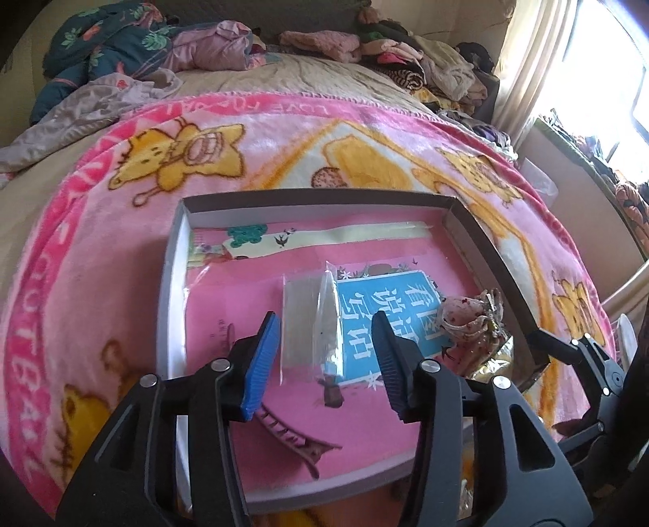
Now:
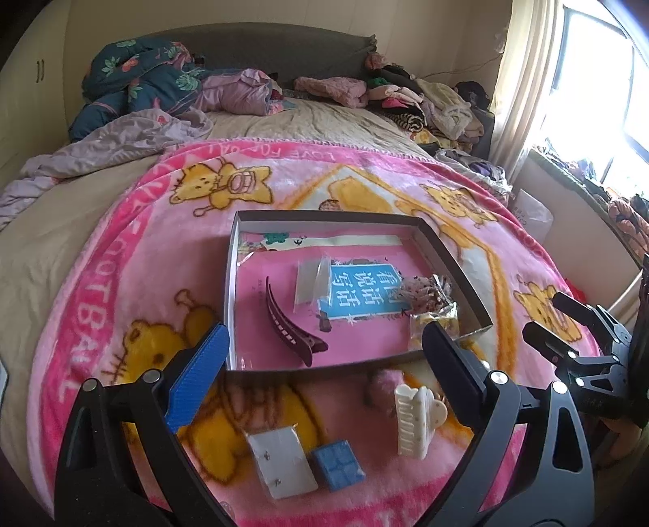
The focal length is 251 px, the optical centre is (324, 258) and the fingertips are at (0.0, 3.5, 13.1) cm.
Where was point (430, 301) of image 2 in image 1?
[484, 338]
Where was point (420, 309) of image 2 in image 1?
[470, 351]
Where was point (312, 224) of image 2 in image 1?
[303, 210]
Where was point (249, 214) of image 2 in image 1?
[204, 201]
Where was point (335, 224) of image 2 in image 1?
[337, 209]
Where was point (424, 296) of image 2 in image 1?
[477, 333]
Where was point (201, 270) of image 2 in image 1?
[134, 303]
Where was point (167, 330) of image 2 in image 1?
[102, 407]
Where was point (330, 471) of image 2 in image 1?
out of view
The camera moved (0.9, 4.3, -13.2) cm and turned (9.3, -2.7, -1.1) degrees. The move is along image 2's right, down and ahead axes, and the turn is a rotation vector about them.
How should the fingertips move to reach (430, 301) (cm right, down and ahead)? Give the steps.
Match in image 1: (484, 338)
Lens distortion: too large to triangulate
Depth by eye ≈ 28.4 cm
Right of the camera ≈ 13.1 cm
Down from the camera ≈ 5.3 cm
Offset = (right, down, depth) - fingertips = (13.1, 5.3, 28.4) - (0.0, 3.5, 13.1) = (13.1, 1.8, 15.3) cm
Is that point where the fingertips would close? no
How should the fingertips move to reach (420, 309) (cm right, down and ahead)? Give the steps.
Match in image 1: (470, 351)
Lens distortion: too large to triangulate
Depth by eye ≈ 28.4 cm
Right of the camera ≈ 11.6 cm
Down from the camera ≈ 6.2 cm
Offset = (right, down, depth) - fingertips = (11.6, 6.2, 28.4) - (0.0, 3.5, 13.1) = (11.6, 2.7, 15.3) cm
Is that point where the fingertips would close? no
